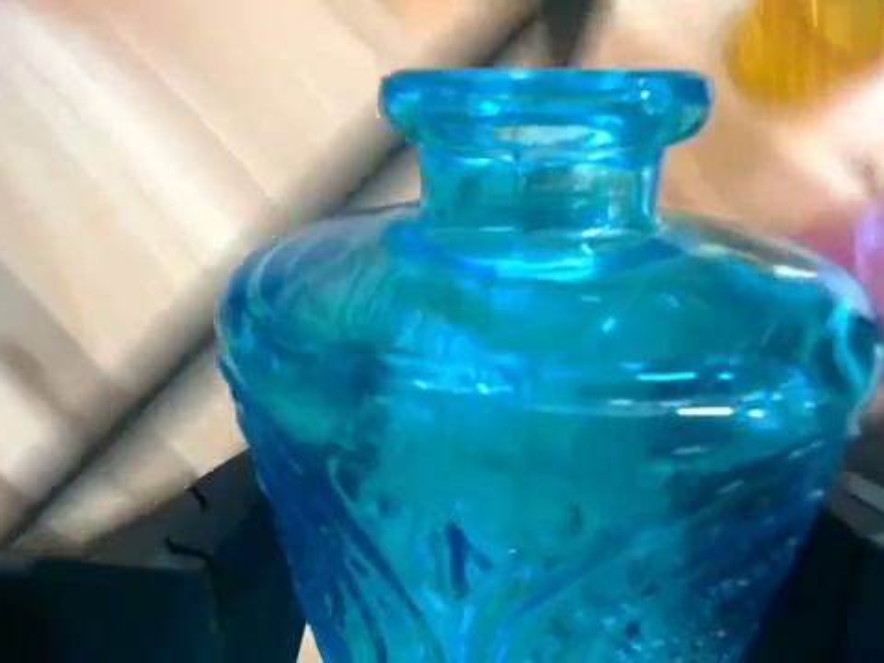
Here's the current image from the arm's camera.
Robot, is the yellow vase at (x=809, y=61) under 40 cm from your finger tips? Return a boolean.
true

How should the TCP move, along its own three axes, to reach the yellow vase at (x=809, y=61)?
14.8 cm to the right, 7.6 cm up, 18.9 cm forward

